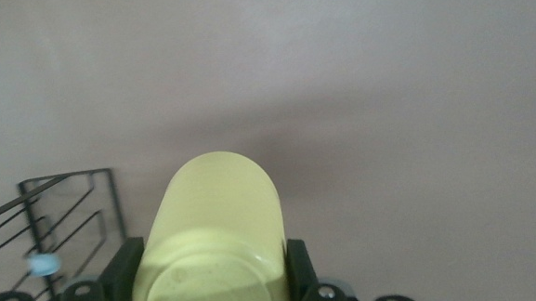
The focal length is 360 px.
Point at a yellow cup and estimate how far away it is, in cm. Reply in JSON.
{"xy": [211, 288], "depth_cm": 12.5}
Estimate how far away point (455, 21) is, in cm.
38.5
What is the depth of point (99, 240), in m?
0.481
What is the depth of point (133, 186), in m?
0.463
